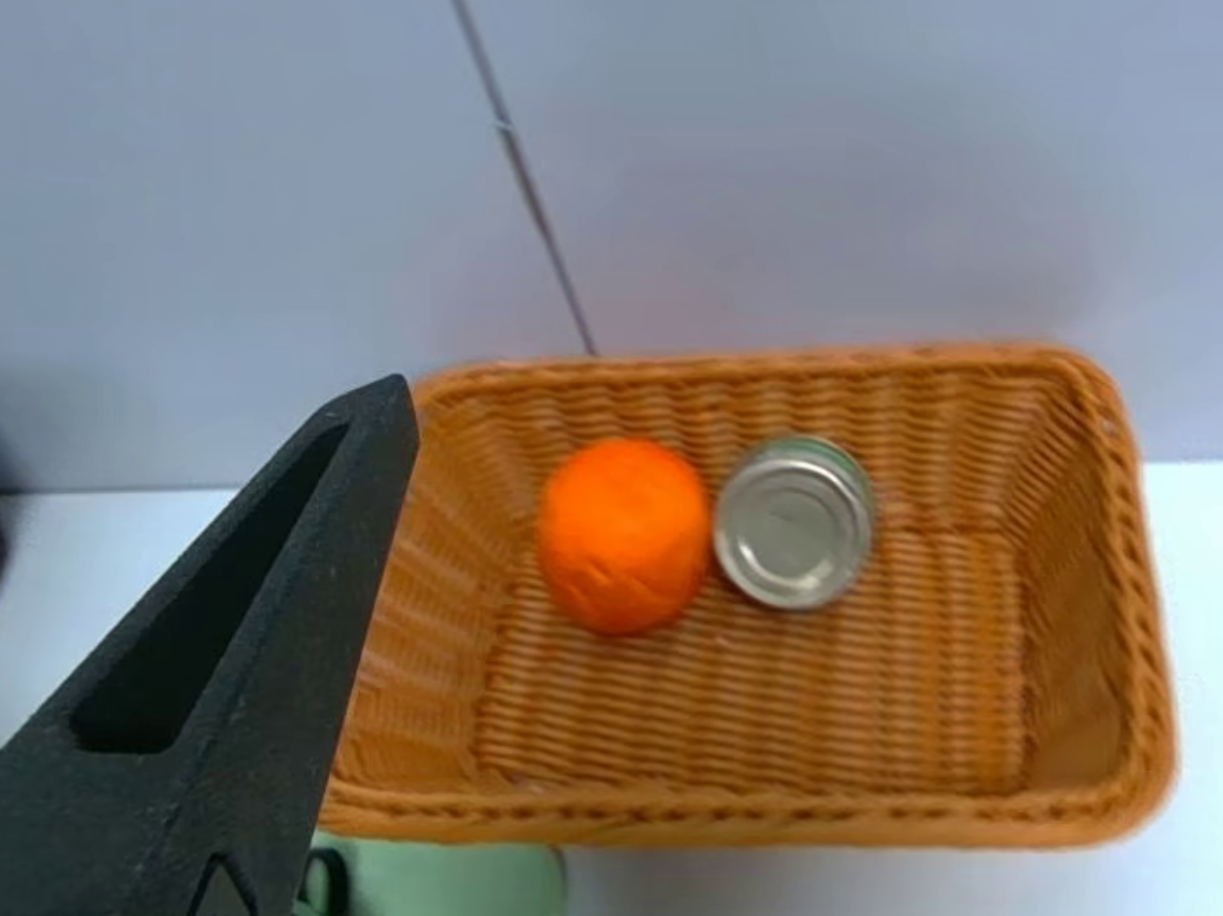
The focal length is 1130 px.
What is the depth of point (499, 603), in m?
0.496
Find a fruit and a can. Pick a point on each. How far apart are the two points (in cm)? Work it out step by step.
Fruit: at (622, 532), depth ≈ 43.6 cm
Can: at (792, 518), depth ≈ 45.2 cm
Difference in the image plane ≈ 6.6 cm
Depth difference = 45.2 - 43.6 = 1.6 cm
Total distance = sqrt(difference in the image plane^2 + depth difference^2) = sqrt(6.6^2 + 1.6^2) = 6.8 cm
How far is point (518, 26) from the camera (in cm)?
35.4
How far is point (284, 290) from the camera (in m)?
0.455
